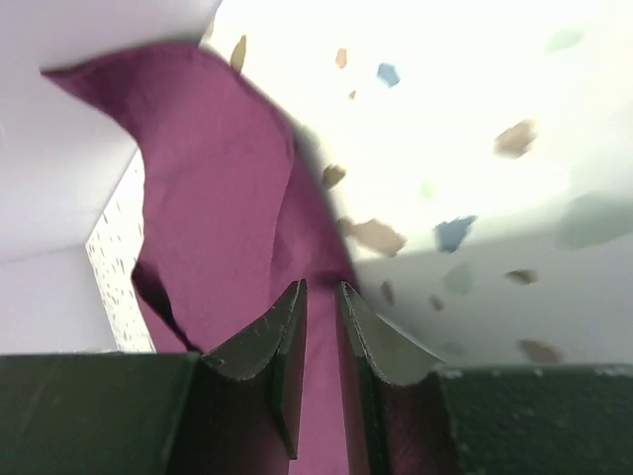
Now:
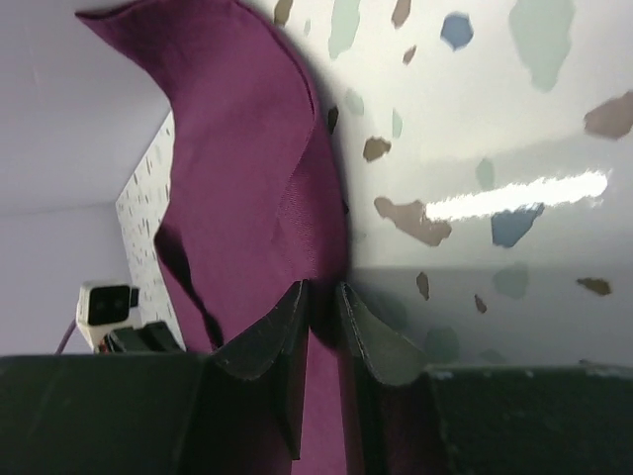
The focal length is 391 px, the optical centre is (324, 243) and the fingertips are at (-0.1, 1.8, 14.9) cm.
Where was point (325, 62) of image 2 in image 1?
[281, 103]
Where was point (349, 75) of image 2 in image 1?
[302, 114]
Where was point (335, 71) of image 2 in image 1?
[290, 110]
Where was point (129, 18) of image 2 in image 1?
[93, 72]
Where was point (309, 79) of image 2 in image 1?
[273, 115]
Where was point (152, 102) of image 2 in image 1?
[119, 144]
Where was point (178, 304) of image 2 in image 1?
[159, 339]
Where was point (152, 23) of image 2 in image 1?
[116, 74]
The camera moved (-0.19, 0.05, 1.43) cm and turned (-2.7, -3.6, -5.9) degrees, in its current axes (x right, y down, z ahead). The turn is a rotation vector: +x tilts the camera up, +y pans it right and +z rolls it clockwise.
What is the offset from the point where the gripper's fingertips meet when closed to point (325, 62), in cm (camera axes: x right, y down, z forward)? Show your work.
Match in image 1: (281, 103)
Lens distortion: small
Without the rotation = (281, 103) rotated by (2.7, 3.6, 5.9) degrees = (321, 80)
Disparity in y = 80 − 62 = 18 px
Pixels from centre = 80 − 243 = -163 px
Depth = (focal length × move down − pixels from centre × move ahead) / disparity = (391 × 0.05 − (-163) × 1.43) / 18 = (19.55 − (-233.09)) / 18 = 252.64 / 18 = 14.0 cm
Right of the camera = (x − centre x) × depth / focal length = (325 − 324) × 14.0 / 391 = 0.0 cm
Down from the camera = (y − centre y) × depth / focal length = (62 − 243) × 14.0 / 391 = -6.5 cm
Offset = (right, down, depth) − fingertips = (0.0, -6.5, 14.0) − (-0.1, 1.8, 14.9) = (0.1, -8.3, -0.9) cm
Would the fingertips close on that exact spot? no
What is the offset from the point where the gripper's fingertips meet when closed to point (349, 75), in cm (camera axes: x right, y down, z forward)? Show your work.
Match in image 1: (302, 114)
Lens distortion: small
Without the rotation = (302, 114) rotated by (2.7, 3.6, 5.9) degrees = (341, 93)
Disparity in y = 93 − 75 = 18 px
Pixels from centre = 93 − 243 = -150 px
Depth = (focal length × move down − pixels from centre × move ahead) / disparity = (391 × 0.05 − (-150) × 1.43) / 18 = (19.55 − (-214.5)) / 18 = 234.05 / 18 = 13.0 cm
Right of the camera = (x − centre x) × depth / focal length = (349 − 324) × 13.0 / 391 = 0.8 cm
Down from the camera = (y − centre y) × depth / focal length = (75 − 243) × 13.0 / 391 = -5.6 cm
Offset = (right, down, depth) − fingertips = (0.8, -5.6, 13.0) − (-0.1, 1.8, 14.9) = (0.9, -7.4, -1.9) cm
Would the fingertips close on that exact spot? no
